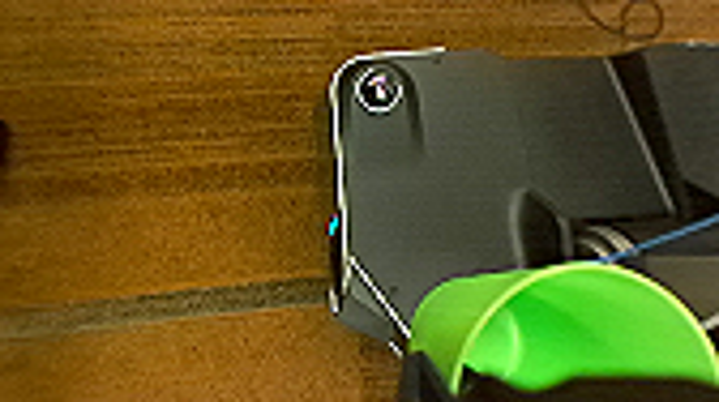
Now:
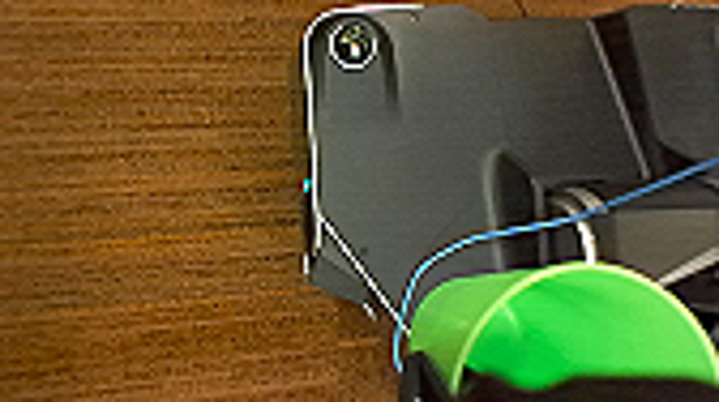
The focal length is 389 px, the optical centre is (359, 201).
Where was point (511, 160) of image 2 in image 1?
[535, 198]
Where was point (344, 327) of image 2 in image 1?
[366, 362]
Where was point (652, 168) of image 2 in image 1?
[678, 206]
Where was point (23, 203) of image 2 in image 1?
[54, 239]
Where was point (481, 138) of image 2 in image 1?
[505, 178]
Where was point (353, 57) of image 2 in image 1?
[378, 100]
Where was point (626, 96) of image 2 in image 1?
[647, 130]
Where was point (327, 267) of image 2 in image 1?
[354, 305]
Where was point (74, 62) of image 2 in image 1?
[107, 103]
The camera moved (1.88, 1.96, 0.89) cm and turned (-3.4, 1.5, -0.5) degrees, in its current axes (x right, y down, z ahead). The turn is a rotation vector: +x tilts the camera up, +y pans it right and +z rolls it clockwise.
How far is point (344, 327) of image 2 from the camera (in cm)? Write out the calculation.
Same point in image 1: (366, 362)
Lens distortion: small
Corrected for the turn = (366, 362) rotated by (3.4, -1.5, 0.5) degrees = (354, 336)
Disparity in x = 354 - 344 = 10 px
Pixels from centre = 354 - 359 = -5 px
Depth = (focal length * move right - pixels from centre * move ahead) / disparity = (389 * 1.88 - (-5) * 0.89) / 10 = (731.32 - (-4.45)) / 10 = 735.77 / 10 = 73.6 cm
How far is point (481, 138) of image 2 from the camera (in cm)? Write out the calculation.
Same point in image 1: (505, 178)
Lens distortion: small
Corrected for the turn = (505, 178) rotated by (3.4, -1.5, 0.5) degrees = (495, 156)
Disparity in y = 156 - 138 = 18 px
Pixels from centre = 156 - 201 = -45 px
Depth = (focal length * move down - pixels from centre * move ahead) / disparity = (389 * 1.96 - (-45) * 0.89) / 18 = (762.44 - (-40.05)) / 18 = 802.49 / 18 = 44.6 cm
